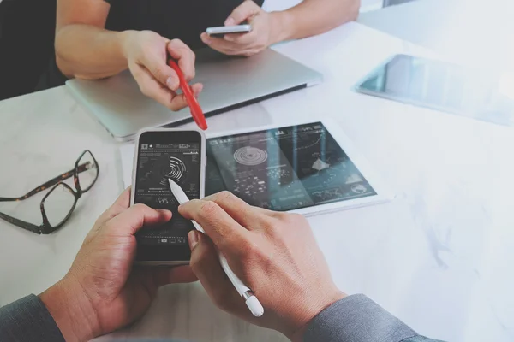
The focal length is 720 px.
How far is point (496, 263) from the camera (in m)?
0.698
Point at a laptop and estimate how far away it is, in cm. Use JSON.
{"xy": [213, 98], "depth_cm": 91.6}
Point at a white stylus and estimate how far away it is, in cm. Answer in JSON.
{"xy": [223, 261], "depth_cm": 62.9}
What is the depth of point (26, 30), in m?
1.150
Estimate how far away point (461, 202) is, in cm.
76.3
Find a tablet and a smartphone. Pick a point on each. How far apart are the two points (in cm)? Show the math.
Tablet: at (293, 169), depth: about 79.8 cm
Smartphone: at (158, 193), depth: about 71.0 cm
Difference across the image: about 14.1 cm
Depth difference = 79.8 - 71.0 = 8.8 cm
Straight-line distance = sqrt(difference across the image^2 + depth difference^2) = sqrt(14.1^2 + 8.8^2) = 16.6 cm
